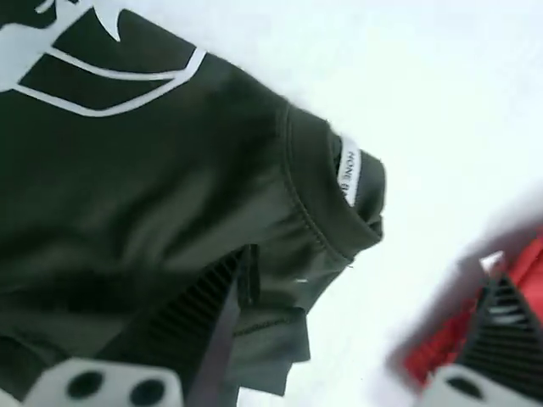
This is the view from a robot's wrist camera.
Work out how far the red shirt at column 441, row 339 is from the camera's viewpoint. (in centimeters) 20.0 centimeters
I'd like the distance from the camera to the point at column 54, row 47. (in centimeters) 17.4 centimeters
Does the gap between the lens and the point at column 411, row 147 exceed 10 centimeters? yes
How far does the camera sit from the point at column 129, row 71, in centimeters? 17.3 centimeters
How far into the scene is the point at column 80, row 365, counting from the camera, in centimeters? 7.5 centimeters
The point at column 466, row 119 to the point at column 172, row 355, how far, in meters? 0.198 meters
